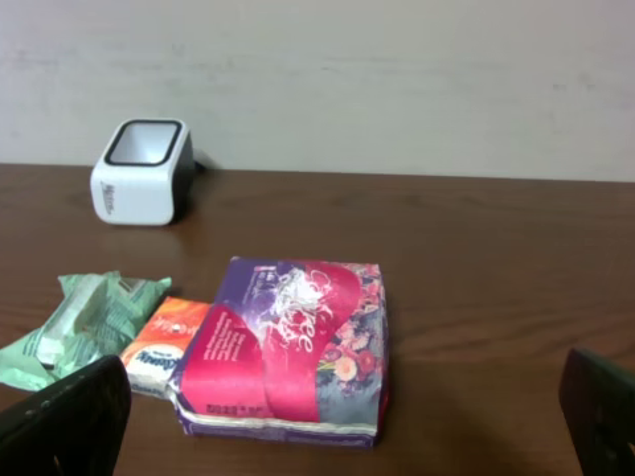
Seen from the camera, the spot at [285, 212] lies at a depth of 0.499 m.
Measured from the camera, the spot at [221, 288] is 0.295 m away.
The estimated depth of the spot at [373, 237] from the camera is 0.451 m.
